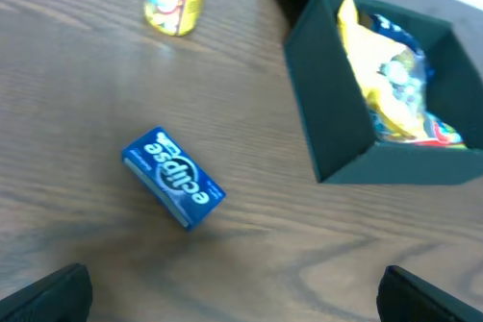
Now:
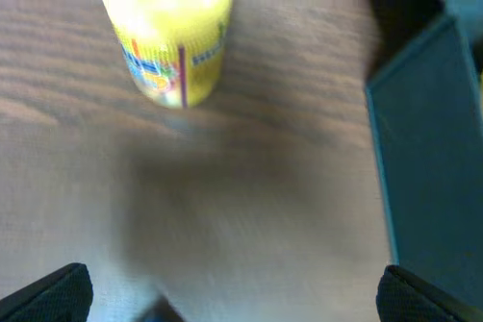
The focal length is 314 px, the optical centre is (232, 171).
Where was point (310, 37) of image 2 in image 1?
[249, 19]
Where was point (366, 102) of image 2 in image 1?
[283, 55]
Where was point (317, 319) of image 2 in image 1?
[262, 160]
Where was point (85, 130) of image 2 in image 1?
[110, 37]
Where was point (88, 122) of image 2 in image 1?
[112, 33]
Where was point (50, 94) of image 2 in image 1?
[87, 14]
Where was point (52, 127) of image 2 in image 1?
[87, 31]
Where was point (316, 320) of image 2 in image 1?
[260, 160]
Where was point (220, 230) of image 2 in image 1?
[198, 103]
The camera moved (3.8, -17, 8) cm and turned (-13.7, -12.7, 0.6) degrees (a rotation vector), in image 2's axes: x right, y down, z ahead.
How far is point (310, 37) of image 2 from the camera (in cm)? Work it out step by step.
Match in image 1: (249, 19)
Lens distortion: small
Corrected for the turn = (249, 19) rotated by (13.7, 12.7, -0.6) degrees = (328, -98)
Shift in y = -98 - 37 = -135 px
Pixels from centre = -98 - 171 = -269 px
Depth = (focal length * move down - pixels from centre * move ahead) / shift = (314 * (-17) - (-269) * 8) / (-135) = (-5338 - (-2152)) / (-135) = -3186 / (-135) = 23.6 cm
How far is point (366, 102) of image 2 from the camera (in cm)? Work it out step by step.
Match in image 1: (283, 55)
Lens distortion: small
Corrected for the turn = (283, 55) rotated by (13.7, 12.7, -0.6) degrees = (370, -54)
Shift in y = -54 - 102 = -156 px
Pixels from centre = -54 - 171 = -225 px
Depth = (focal length * move down - pixels from centre * move ahead) / shift = (314 * (-17) - (-225) * 8) / (-156) = (-5338 - (-1800)) / (-156) = -3538 / (-156) = 22.7 cm
